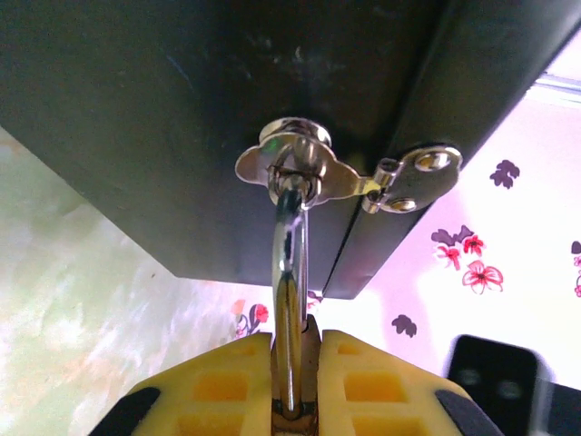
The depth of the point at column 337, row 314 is 60.5 centimetres.
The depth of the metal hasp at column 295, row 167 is 6.2 centimetres.
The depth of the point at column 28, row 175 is 10.9 centimetres.
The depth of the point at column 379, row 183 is 6.7 centimetres.
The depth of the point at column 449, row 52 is 4.5 centimetres.
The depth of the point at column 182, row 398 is 6.2 centimetres.
